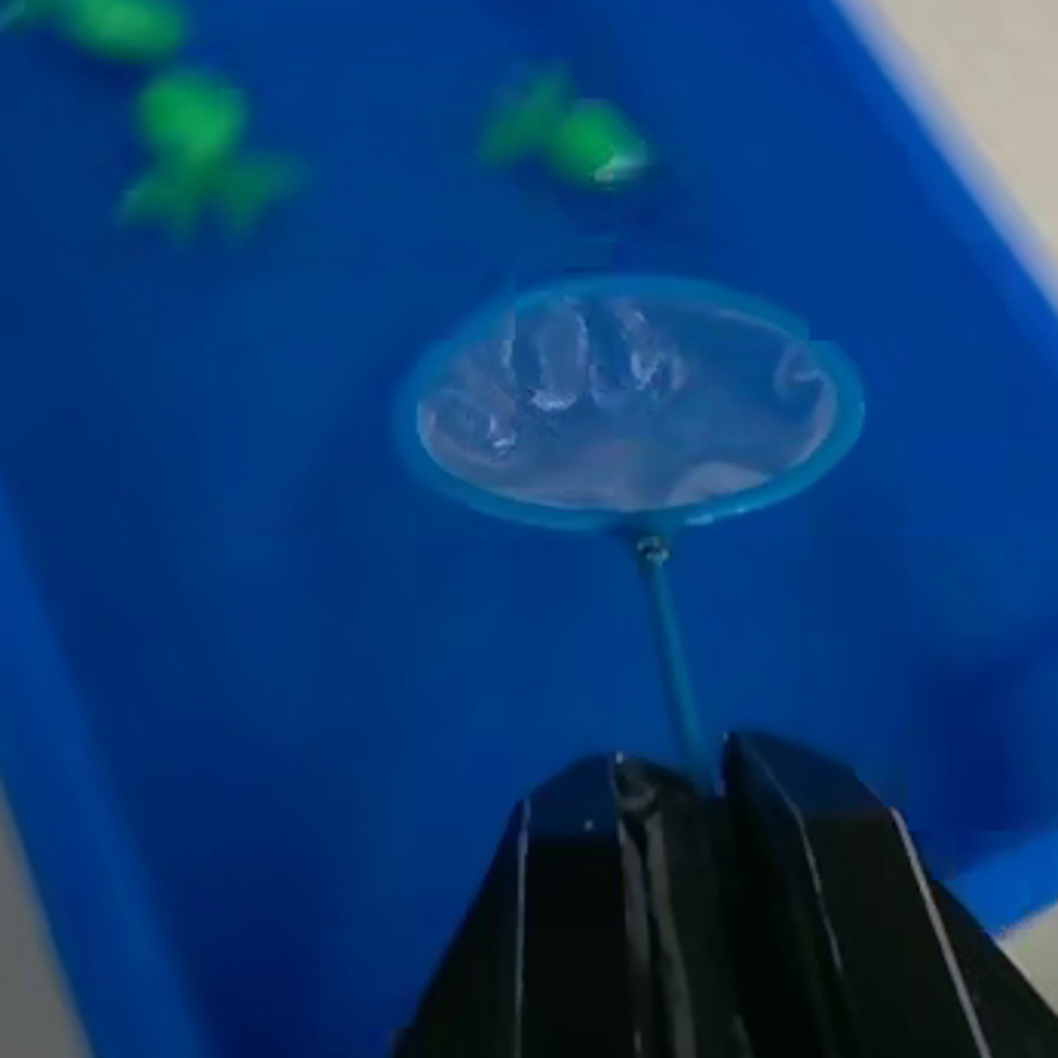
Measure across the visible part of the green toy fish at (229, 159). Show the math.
True span ≈ 2.8 cm
Opposite edges: (146, 146), (300, 170)
Apparent span = √((300 − 146)² + (170 − 146)²) = 156 px
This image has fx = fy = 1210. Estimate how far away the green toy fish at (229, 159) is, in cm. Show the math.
Distance from the camera = focal length × true span / apparent span = 1210 × 2.8 / 156 = 21.7 cm
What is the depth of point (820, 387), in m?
0.193
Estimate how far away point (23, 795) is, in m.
0.126
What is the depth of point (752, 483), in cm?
18.5
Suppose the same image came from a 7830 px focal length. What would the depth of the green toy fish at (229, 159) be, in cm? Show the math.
Distance from the camera = focal length × true span / apparent span = 7830 × 2.8 / 156 = 140.5 cm
